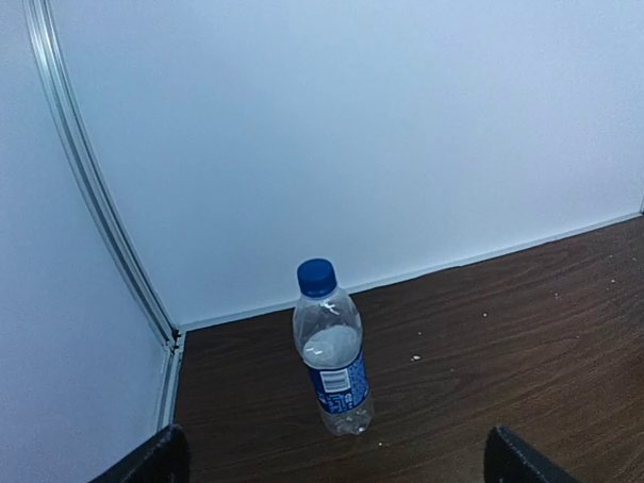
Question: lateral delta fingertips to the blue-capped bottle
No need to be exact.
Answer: left: 8 mm

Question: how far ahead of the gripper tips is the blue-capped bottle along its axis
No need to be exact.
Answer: 188 mm

